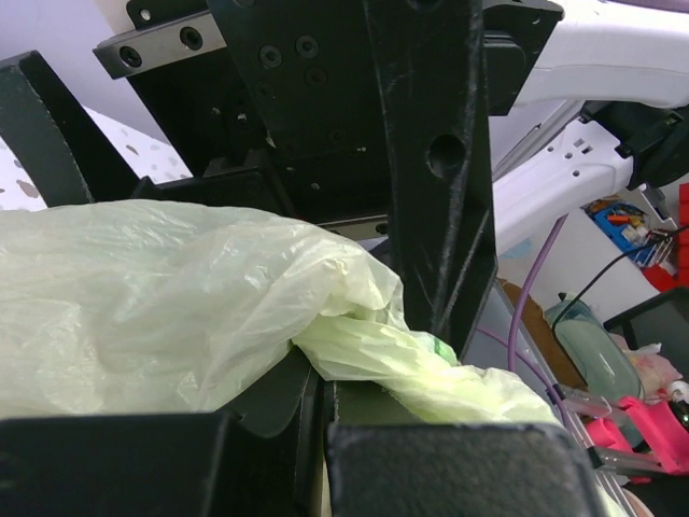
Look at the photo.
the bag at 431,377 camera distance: 9.3 cm
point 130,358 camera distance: 10.0 cm
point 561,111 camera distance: 64.3 cm
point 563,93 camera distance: 25.9 cm
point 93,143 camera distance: 12.1 cm
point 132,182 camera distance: 13.4 cm
